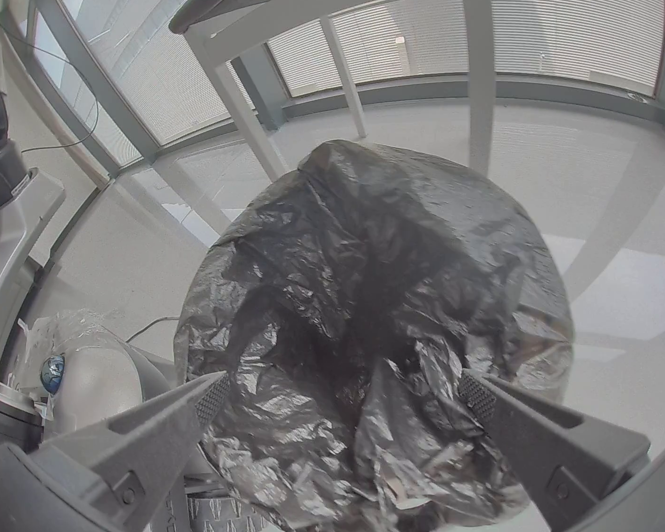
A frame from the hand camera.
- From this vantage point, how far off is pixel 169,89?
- Maybe 104 centimeters.
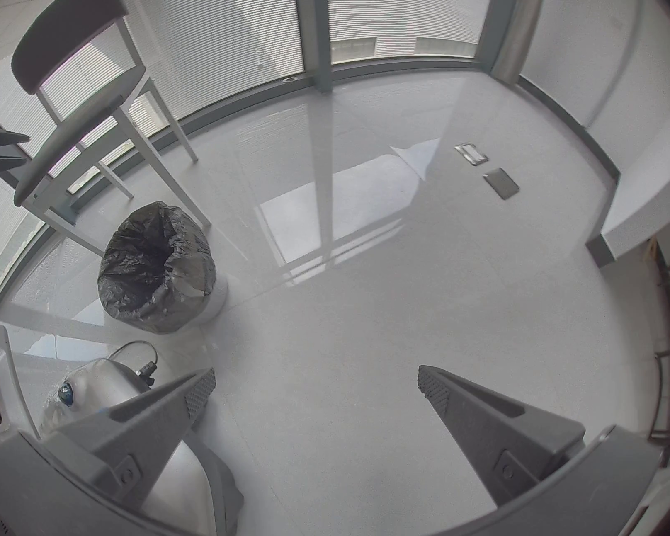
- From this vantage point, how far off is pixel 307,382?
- Maybe 45 centimeters.
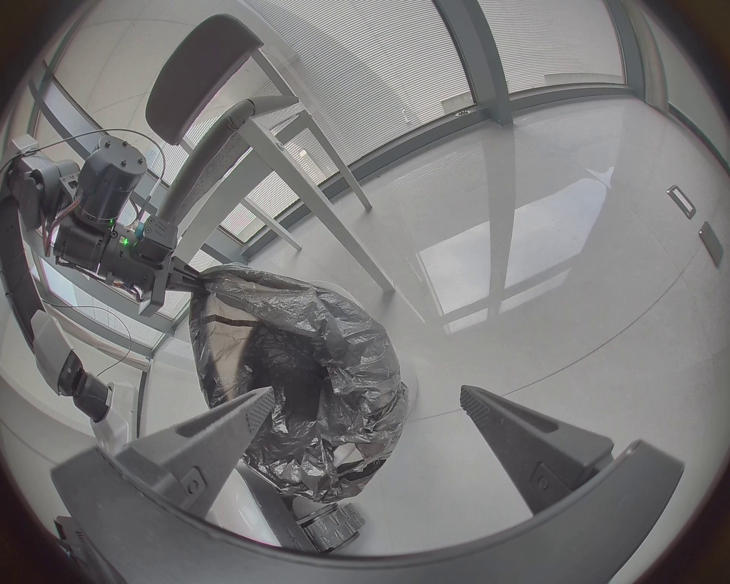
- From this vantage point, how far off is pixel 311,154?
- Maybe 76 centimeters.
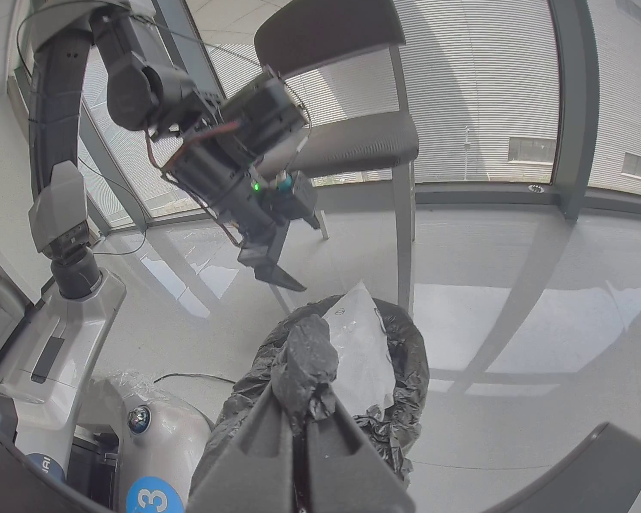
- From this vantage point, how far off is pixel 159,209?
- Maybe 151 centimeters.
